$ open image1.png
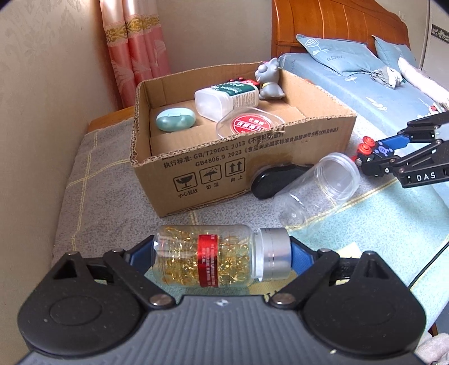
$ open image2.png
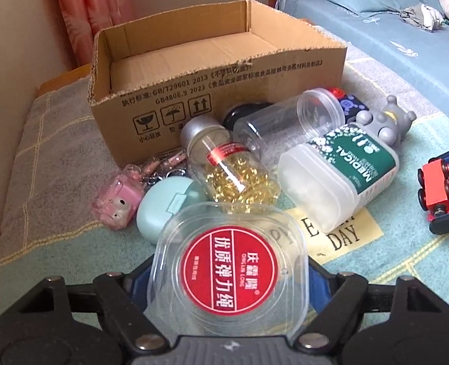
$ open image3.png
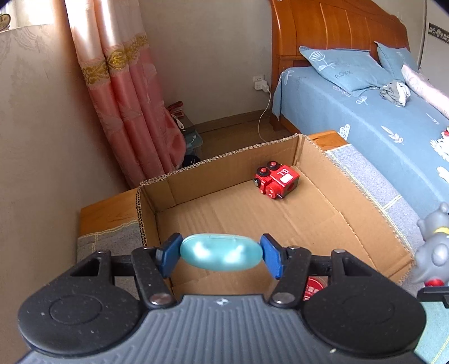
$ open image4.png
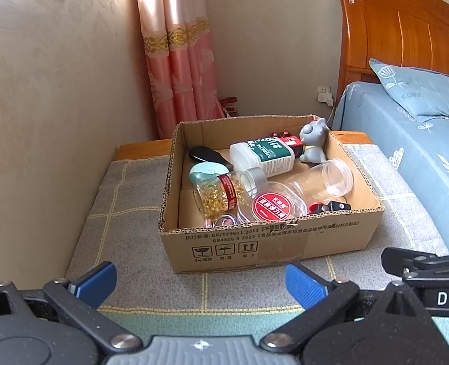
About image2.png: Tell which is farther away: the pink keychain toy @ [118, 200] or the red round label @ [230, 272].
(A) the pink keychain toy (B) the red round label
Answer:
A
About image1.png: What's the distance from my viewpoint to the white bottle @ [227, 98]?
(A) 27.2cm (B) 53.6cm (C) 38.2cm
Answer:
A
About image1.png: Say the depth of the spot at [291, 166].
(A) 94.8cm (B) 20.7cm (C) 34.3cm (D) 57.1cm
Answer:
B
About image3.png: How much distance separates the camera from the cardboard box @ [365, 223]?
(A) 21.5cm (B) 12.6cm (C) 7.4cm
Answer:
A
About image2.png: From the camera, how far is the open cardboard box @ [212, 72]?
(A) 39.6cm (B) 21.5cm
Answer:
B
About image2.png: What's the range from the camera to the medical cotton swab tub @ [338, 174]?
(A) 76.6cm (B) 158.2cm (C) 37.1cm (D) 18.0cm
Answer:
D
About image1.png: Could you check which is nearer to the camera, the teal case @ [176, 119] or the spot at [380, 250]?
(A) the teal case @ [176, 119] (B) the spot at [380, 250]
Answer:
B
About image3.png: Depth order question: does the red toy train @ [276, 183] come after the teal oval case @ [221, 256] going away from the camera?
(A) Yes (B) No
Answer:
A
